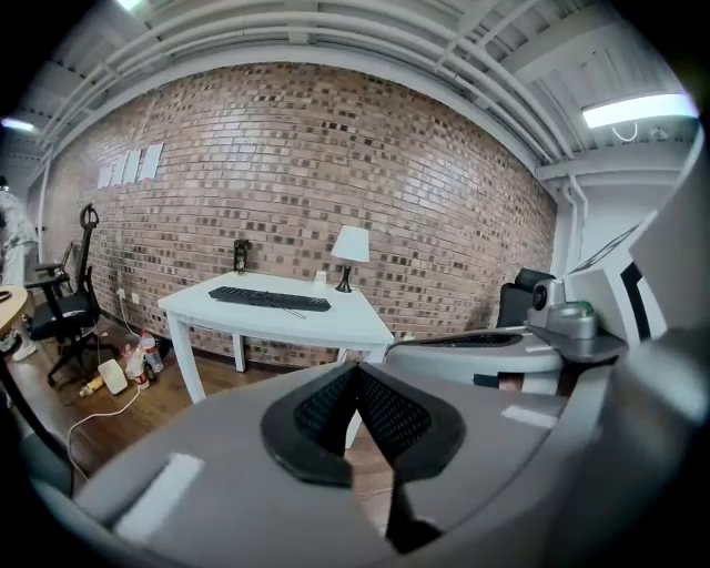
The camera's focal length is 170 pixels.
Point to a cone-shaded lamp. (350, 246)
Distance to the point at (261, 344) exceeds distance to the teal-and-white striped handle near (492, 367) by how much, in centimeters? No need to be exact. No teal-and-white striped handle in view, so I can't say.
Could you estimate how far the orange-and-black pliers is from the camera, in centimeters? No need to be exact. I can't find the orange-and-black pliers in this picture.
